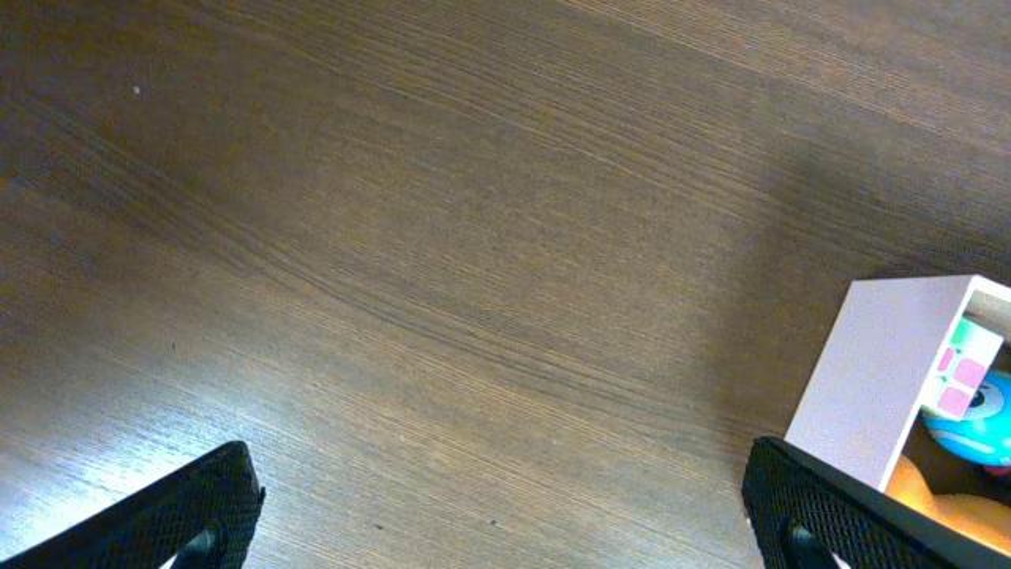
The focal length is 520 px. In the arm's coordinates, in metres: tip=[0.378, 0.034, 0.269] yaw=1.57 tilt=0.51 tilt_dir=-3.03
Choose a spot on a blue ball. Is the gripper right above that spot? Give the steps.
Blue ball: at (973, 437)
Spot straight below the gripper: (529, 352)
Error right in the picture ~ 0.270 m
Error up in the picture ~ -0.044 m
Picture right, in the arm's axes = (cos(yaw), sin(yaw)) = (cos(1.57), sin(1.57)) = (0.001, 1.000)
Picture up, in the arm's axes = (-sin(yaw), cos(yaw)) = (-1.000, 0.001)
Move = error right * picture right + error up * picture up = 0.270 * (0.001, 1.000) + (-0.044) * (-1.000, 0.001) = (0.044, 0.270) m
Target = tip + move = (0.378, 0.034) + (0.044, 0.270) = (0.422, 0.304) m
Length of the move = sqrt(0.044**2 + 0.270**2) = 0.274 m
Lined up (within 0.02 m)? 0.274 >= 0.02, so no
